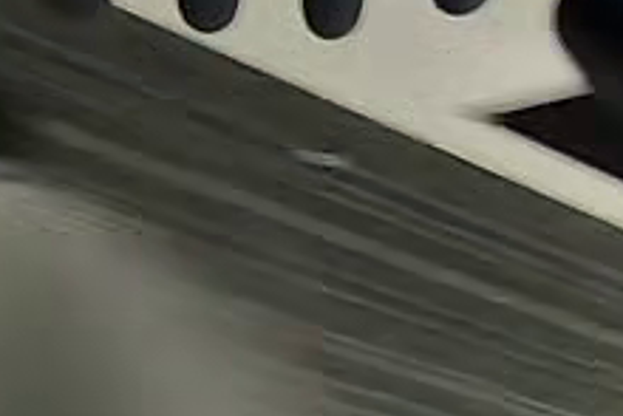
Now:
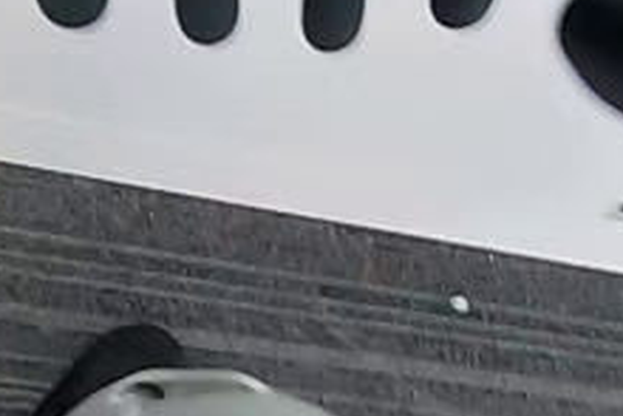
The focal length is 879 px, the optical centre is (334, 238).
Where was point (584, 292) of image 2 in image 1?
[439, 173]
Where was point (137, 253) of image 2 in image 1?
[4, 29]
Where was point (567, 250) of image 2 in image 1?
[434, 131]
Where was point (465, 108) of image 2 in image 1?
out of view
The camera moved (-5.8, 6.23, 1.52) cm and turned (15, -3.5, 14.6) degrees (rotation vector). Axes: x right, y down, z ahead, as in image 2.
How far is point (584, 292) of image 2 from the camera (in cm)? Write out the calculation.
Match in image 1: (439, 173)
Lens distortion: small
Without the rotation = (439, 173) rotated by (-15, 3.5, -14.6) degrees = (505, 371)
Parallax in x = 505 − 584 = -79 px
Pixels from centre = 505 − 334 = 171 px
Depth = (focal length × move right − pixels from centre × move ahead) ÷ parallax = (879 × (-5.8) − 171 × 1.52) ÷ (-79) = (-5098.2 − 259.92) ÷ (-79) = -5358.12 ÷ (-79) = 67.8 cm
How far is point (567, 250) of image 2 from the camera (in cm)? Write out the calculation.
Match in image 1: (434, 131)
Lens distortion: small
Without the rotation = (434, 131) rotated by (-15, 3.5, -14.6) degrees = (487, 331)
Parallax in y = 331 − 250 = 81 px
Pixels from centre = 331 − 238 = 93 px
Depth = (focal length × move down − pixels from centre × move ahead) ÷ parallax = (879 × 6.23 − 93 × 1.52) ÷ 81 = (5476.17 − 141.36) ÷ 81 = 5334.81 ÷ 81 = 65.9 cm
